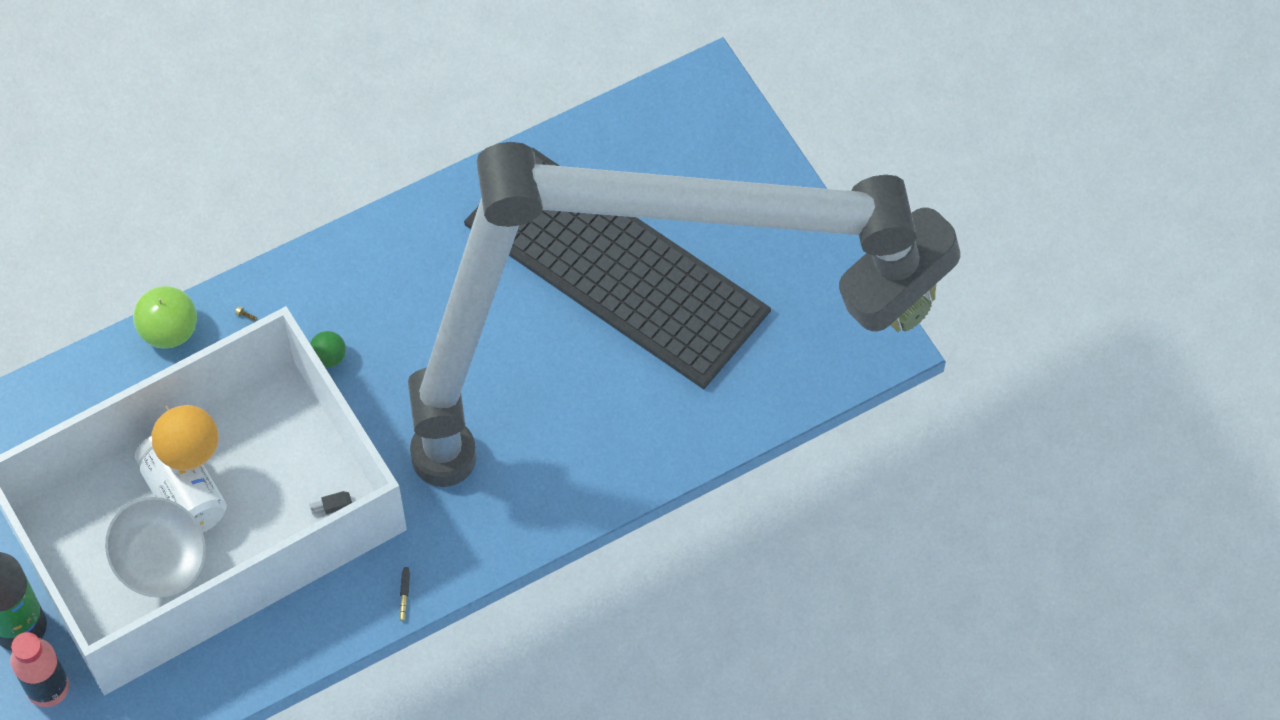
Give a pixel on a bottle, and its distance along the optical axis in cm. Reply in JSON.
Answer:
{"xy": [38, 670], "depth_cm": 298.4}

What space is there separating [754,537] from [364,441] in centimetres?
104.8

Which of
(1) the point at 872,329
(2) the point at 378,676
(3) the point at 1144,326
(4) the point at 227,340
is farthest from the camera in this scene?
(3) the point at 1144,326

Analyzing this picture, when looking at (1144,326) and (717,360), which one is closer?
(717,360)

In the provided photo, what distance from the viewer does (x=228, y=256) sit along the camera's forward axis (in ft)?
13.818

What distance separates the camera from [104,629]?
3.104 meters

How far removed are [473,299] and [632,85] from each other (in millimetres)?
677

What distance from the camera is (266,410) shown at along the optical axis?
3.227 metres

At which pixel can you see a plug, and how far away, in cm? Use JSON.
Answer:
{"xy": [331, 503], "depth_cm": 316.1}

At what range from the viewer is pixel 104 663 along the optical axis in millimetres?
3006

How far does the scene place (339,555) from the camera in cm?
311.7

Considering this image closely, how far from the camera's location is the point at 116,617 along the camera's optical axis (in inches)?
122.45

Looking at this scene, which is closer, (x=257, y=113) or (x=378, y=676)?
(x=378, y=676)

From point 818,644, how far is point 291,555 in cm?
109.9

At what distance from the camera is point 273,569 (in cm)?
305.1

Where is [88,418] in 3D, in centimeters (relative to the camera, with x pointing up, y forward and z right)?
(-6.5, 309.7, -60.9)

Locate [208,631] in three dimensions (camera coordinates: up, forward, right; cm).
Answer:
(-29.9, 308.7, -47.5)

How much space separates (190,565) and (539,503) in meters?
0.396

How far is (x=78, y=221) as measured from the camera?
423.9 cm
